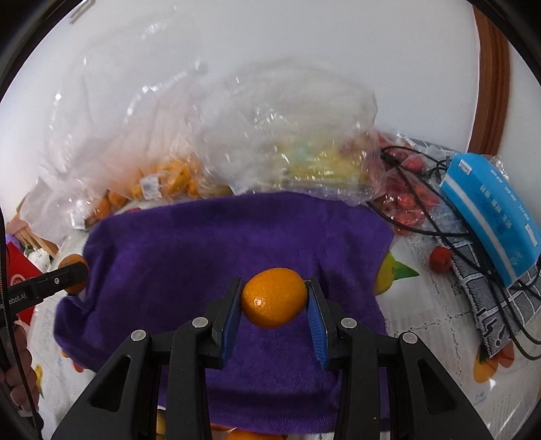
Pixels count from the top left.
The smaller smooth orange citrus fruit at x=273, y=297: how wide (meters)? Approx. 0.036 m
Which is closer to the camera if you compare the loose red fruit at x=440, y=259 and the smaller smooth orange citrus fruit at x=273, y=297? The smaller smooth orange citrus fruit
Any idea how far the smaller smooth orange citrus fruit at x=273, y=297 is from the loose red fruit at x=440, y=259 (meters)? Approx. 0.168 m
